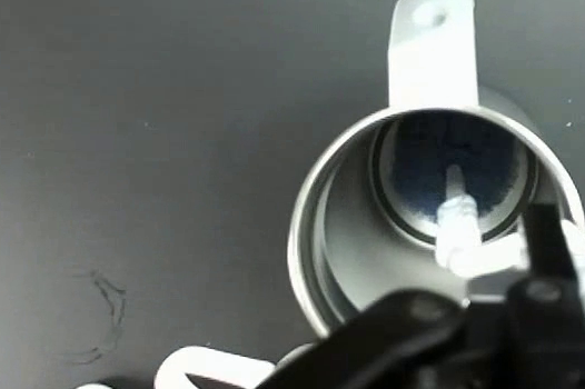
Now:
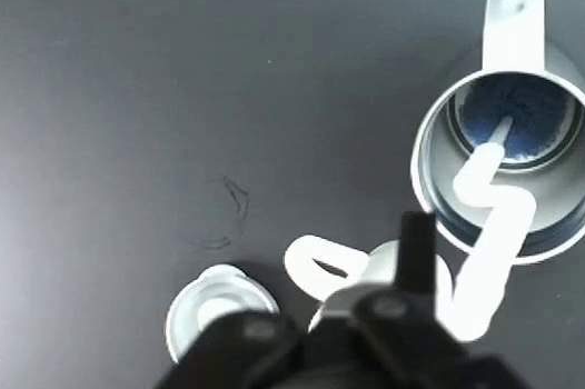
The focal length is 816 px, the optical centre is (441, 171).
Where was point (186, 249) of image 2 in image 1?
[47, 366]
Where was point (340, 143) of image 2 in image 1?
[238, 224]
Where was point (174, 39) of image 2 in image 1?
[24, 101]
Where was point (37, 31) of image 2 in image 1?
out of view
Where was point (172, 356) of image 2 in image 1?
out of view
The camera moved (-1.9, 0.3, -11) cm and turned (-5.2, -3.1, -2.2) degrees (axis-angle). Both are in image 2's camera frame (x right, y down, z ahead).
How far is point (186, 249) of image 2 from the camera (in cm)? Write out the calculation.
In image 1: (47, 366)
Lens distortion: small
Without the rotation = (47, 366) rotated by (5.2, 3.1, 2.2) degrees = (100, 272)
Shift in x = 100 - 186 = -86 px
Pixels from centre = 100 - 441 = -341 px
Depth = (focal length × move right - pixels from centre × move ahead) / shift = (816 × (-1.9) - (-341) × (-11)) / (-86) = (-1550.4 - 3751) / (-86) = -5301.4 / (-86) = 61.6 cm
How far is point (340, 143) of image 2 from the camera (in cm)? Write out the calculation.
In image 1: (238, 224)
Lens distortion: small
Without the rotation = (238, 224) rotated by (5.2, 3.1, 2.2) degrees = (284, 143)
Shift in x = 284 - 340 = -56 px
Pixels from centre = 284 - 441 = -157 px
Depth = (focal length × move right - pixels from centre × move ahead) / shift = (816 × (-1.9) - (-157) × (-11)) / (-56) = (-1550.4 - 1727) / (-56) = -3277.4 / (-56) = 58.5 cm
